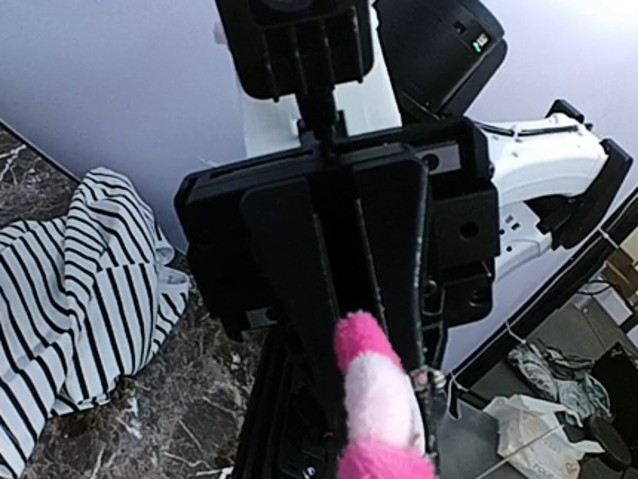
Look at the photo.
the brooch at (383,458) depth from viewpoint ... 6.6 cm
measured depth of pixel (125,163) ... 67.1 cm
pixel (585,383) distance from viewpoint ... 335.6 cm
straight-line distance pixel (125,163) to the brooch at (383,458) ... 68.0 cm
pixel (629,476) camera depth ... 288.9 cm
